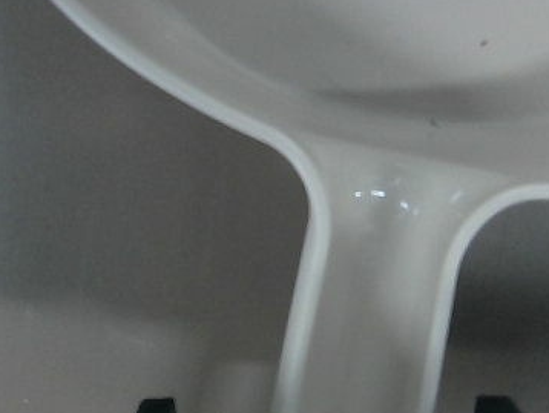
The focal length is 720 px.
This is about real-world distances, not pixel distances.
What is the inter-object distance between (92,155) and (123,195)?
1.4 centimetres

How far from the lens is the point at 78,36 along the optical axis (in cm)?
20.3

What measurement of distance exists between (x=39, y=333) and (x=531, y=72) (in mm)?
161

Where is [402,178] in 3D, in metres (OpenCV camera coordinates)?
(0.029, -0.006, 0.164)

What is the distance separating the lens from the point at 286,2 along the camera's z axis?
0.197 m

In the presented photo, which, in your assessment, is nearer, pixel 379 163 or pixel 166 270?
pixel 379 163

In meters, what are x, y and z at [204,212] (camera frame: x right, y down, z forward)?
(-0.020, 0.002, 0.208)

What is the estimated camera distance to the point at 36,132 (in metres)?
0.206

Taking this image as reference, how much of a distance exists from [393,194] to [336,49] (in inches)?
2.13

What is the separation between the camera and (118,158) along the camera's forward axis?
8.12 inches

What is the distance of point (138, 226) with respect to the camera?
209mm

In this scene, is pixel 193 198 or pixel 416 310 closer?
pixel 416 310

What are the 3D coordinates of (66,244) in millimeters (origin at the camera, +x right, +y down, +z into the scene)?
(-61, 11, 210)

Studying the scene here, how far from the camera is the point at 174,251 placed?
0.210 meters

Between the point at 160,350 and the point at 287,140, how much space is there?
3.49 inches

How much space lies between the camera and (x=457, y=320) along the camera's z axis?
213 mm

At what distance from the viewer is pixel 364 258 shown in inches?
6.40

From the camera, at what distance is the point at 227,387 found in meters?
0.215

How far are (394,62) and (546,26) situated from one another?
4.2 centimetres

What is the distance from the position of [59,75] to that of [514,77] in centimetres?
12.7
